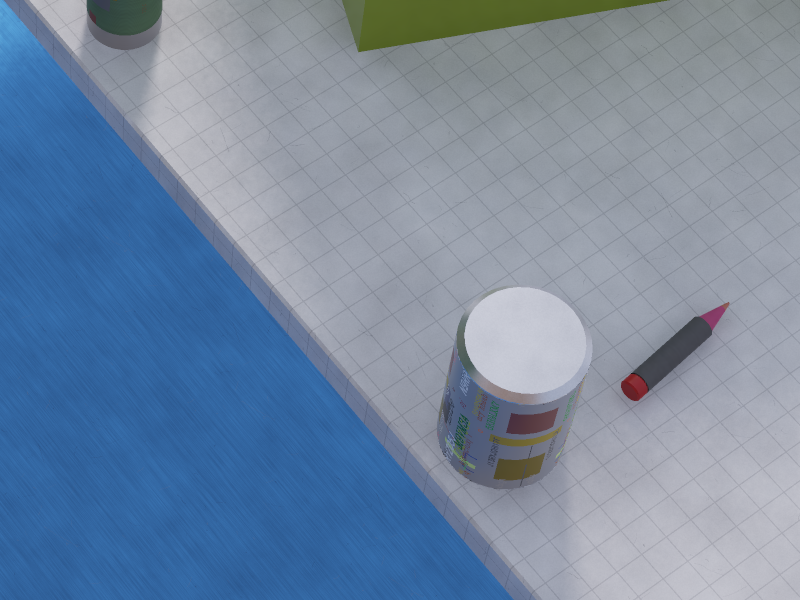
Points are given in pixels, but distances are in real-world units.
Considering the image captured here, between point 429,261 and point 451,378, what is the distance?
14.2cm

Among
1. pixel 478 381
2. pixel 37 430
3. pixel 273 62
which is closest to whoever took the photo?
pixel 478 381

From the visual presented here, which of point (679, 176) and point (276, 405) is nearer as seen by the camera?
point (679, 176)

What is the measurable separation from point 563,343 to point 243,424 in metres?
0.813

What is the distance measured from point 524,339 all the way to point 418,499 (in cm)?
77.6

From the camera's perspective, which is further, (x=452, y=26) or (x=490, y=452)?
(x=452, y=26)

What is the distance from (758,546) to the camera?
5.138 feet

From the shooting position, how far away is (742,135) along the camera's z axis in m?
1.709

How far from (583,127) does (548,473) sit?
0.798ft

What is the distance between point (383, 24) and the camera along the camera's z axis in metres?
1.695

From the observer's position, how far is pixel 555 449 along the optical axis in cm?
154.5

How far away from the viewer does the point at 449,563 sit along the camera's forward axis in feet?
7.307

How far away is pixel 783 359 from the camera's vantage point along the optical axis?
1630 mm

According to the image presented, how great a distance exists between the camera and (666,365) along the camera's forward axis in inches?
63.19

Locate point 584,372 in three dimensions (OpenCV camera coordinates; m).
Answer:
(0.099, 0.039, 1.489)

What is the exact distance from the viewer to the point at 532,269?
1645 mm

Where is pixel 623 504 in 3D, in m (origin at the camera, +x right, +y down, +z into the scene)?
(0.126, 0.116, 1.572)

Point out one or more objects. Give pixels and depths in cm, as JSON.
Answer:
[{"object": "marker", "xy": [671, 354], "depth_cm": 160.8}]
